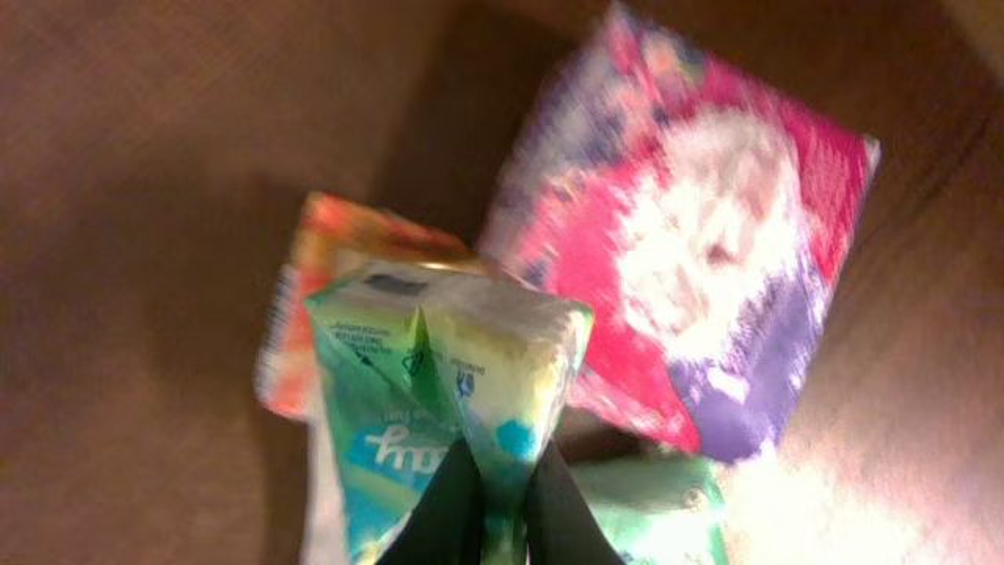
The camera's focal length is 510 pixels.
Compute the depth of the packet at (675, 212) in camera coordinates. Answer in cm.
about 16.0 cm
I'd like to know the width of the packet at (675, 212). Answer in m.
about 0.126 m
